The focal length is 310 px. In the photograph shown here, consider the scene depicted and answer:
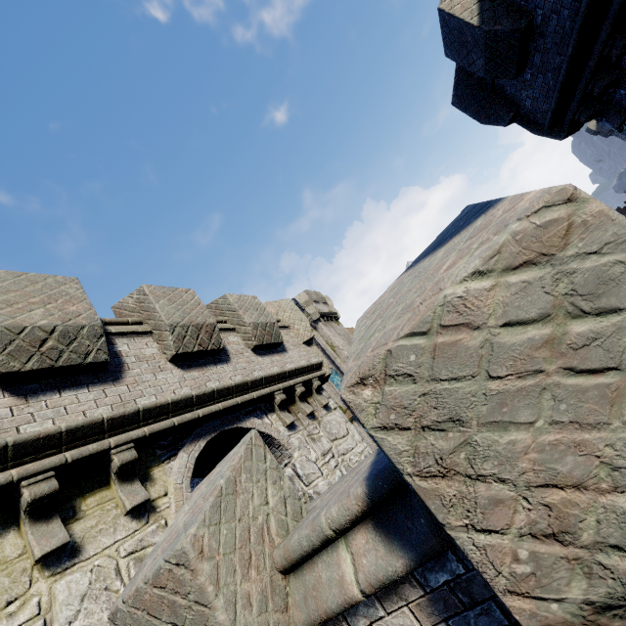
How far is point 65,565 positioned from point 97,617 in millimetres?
677

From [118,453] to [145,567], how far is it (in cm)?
235

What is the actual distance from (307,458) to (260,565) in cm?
519

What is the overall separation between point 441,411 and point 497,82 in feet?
32.1

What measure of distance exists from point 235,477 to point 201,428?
372cm

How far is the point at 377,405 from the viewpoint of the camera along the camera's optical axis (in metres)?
1.54

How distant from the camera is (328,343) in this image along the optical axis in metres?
36.2

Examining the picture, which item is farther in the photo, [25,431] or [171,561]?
[25,431]

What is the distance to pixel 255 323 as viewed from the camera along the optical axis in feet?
28.8

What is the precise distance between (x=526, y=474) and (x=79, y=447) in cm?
523

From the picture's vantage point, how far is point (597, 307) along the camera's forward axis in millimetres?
1146

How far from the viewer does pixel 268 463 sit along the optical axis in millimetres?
3186

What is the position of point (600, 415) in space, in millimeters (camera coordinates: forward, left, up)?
(1136, -1042, -371)

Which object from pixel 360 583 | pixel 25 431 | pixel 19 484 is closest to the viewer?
pixel 360 583

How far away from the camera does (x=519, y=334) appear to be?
1259mm

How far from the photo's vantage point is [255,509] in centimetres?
272

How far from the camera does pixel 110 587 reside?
3744 mm

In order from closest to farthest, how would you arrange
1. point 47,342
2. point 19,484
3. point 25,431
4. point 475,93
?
point 19,484
point 25,431
point 47,342
point 475,93

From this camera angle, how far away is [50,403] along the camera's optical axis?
4.34 metres

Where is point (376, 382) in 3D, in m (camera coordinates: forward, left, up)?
(1.54, -0.31, -0.34)

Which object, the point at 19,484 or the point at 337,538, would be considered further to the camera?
the point at 19,484

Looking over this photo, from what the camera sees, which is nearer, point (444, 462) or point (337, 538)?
point (444, 462)

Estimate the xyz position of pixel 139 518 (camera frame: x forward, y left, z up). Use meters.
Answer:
(4.44, 2.46, -2.92)
